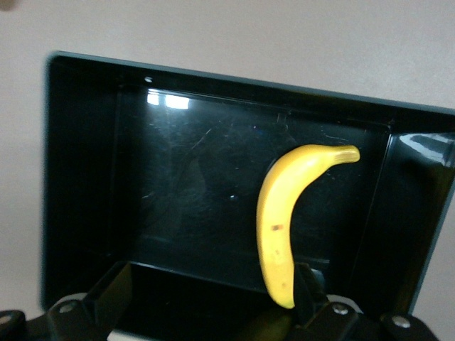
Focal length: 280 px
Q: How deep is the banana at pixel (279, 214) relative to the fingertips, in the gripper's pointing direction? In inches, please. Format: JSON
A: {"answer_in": 4.3}
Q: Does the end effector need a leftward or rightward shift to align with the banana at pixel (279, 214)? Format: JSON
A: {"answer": "right"}
